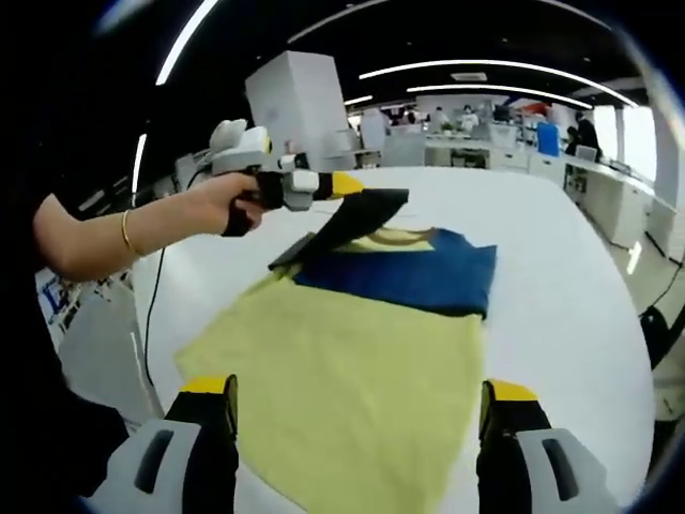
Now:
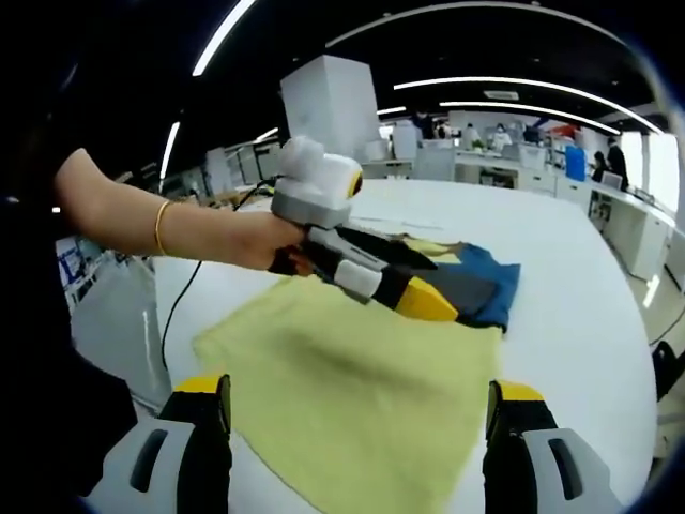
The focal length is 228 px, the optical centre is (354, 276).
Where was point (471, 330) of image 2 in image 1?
[449, 319]
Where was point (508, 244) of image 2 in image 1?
[483, 225]
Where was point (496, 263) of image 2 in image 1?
[471, 247]
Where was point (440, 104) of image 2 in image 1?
[407, 90]
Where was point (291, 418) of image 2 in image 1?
[278, 425]
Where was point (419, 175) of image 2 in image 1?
[388, 162]
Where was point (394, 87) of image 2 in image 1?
[359, 77]
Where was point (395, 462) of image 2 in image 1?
[385, 460]
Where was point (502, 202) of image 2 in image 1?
[475, 184]
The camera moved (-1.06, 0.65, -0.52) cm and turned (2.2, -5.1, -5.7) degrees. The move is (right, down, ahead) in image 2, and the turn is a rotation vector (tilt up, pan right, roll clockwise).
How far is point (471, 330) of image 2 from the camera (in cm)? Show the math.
Same point in image 1: (449, 319)
Lens distortion: too large to triangulate
Depth ≈ 22.9 cm
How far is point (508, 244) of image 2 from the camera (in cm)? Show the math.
Same point in image 1: (483, 225)
Lens distortion: too large to triangulate
Depth ≈ 38.2 cm
